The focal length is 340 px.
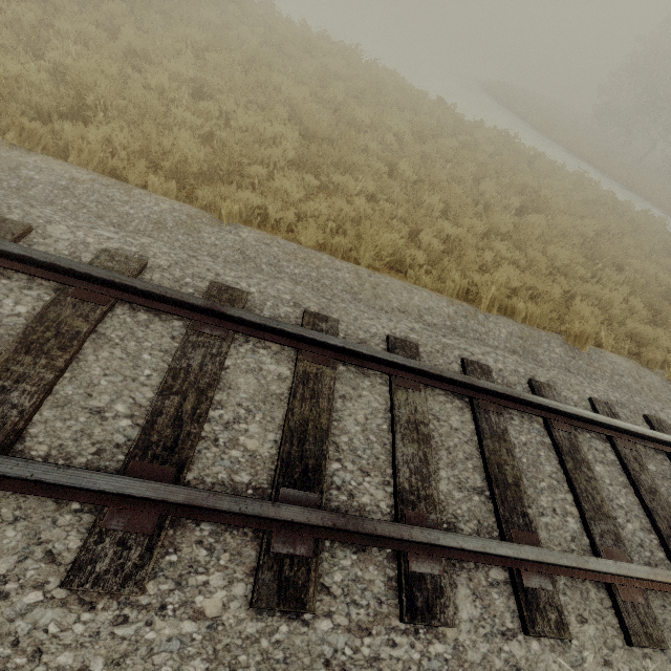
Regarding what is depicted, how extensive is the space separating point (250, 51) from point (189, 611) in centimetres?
1207

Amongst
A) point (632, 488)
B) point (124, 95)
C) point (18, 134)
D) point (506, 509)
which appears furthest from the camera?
point (124, 95)

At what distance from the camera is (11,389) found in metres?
2.19

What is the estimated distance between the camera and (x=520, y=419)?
379cm

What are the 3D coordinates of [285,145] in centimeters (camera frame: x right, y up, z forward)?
(-97, 370, 652)

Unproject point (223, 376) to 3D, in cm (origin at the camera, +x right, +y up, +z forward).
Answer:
(-94, -35, 283)

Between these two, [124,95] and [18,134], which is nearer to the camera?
[18,134]

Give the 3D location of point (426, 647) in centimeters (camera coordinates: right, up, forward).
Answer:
(58, -201, 216)

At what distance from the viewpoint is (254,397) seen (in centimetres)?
281

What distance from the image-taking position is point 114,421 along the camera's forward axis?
234cm

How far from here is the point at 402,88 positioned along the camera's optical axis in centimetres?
1350

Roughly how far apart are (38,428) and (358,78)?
14736mm

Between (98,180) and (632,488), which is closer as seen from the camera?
(632,488)

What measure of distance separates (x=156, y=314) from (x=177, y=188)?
3.11 meters

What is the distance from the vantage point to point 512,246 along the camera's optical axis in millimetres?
7863

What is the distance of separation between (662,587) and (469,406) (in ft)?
7.10

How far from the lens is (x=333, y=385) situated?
311 centimetres

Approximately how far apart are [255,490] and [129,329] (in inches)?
66.0

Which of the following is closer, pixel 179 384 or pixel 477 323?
pixel 179 384

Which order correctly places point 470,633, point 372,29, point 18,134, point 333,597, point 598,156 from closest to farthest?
point 333,597, point 470,633, point 18,134, point 598,156, point 372,29

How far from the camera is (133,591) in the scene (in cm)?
181

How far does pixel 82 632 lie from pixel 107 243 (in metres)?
3.03
